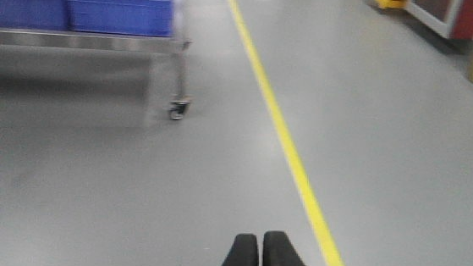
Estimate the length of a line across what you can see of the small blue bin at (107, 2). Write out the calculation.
Real size ≈ 42.1 cm
Edges: (68, 0), (172, 7)
Apparent size = √((172 - 68)² + (7 - 0)²) = 104 px
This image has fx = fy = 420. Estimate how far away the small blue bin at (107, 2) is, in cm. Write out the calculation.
Distance from the camera = focal length · real size / apparent size = 420 · 42.1 / 104 = 170.0 cm
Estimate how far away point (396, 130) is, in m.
2.167
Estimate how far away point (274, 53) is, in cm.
283.0
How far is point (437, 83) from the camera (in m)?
2.695
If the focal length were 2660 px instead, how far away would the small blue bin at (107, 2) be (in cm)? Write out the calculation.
Distance from the camera = focal length · real size / apparent size = 2660 · 42.1 / 104 = 1076.8 cm
